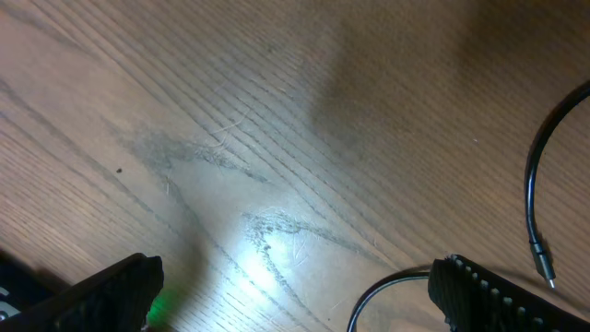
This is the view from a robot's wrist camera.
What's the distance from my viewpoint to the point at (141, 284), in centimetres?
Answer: about 9.0 cm
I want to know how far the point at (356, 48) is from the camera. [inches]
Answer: about 6.8 in
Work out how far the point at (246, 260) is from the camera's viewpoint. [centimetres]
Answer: about 22.4 cm
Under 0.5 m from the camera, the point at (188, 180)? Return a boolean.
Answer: true
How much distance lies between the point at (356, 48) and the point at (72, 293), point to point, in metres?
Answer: about 0.168 m
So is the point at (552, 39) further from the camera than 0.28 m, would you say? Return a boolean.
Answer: false
